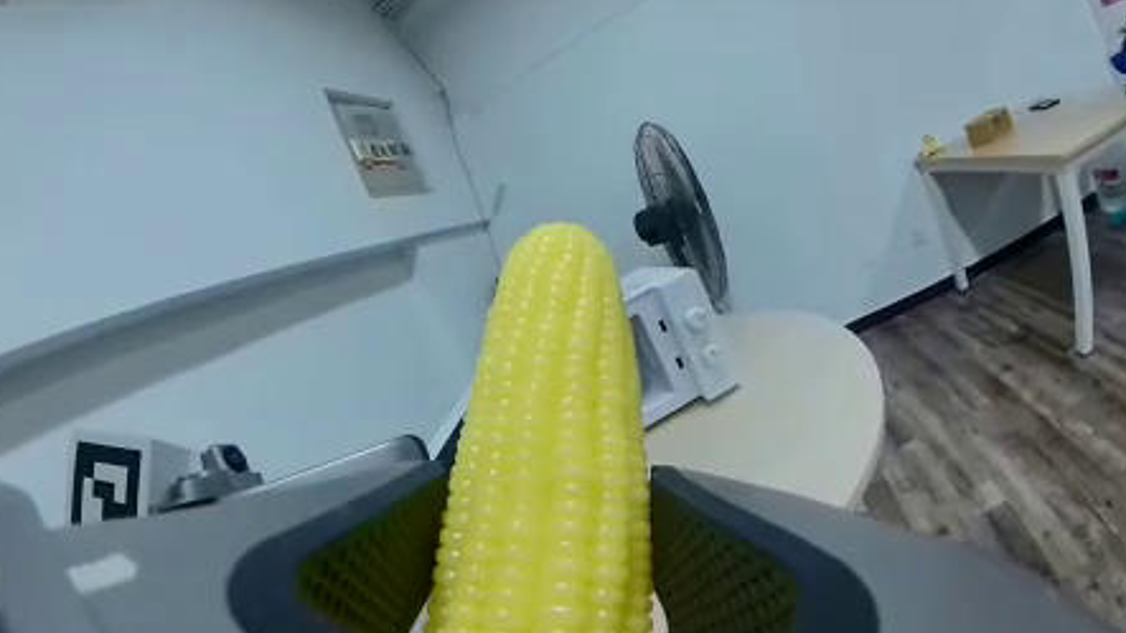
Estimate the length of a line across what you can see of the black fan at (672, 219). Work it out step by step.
True span ≈ 30.1 cm
Edges: (639, 233), (708, 206)
Apparent span = √((708 − 639)² + (233 − 206)²) = 74 px
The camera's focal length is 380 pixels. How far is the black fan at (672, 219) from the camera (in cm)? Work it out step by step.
Distance = focal length × true span ÷ apparent span = 380 × 30.1 ÷ 74 = 154.6 cm
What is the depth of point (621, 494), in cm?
8.7
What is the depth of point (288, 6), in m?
1.363
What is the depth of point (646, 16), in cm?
176.4
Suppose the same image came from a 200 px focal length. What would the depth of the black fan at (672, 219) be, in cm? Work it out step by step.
Distance = focal length × true span ÷ apparent span = 200 × 30.1 ÷ 74 = 81.4 cm
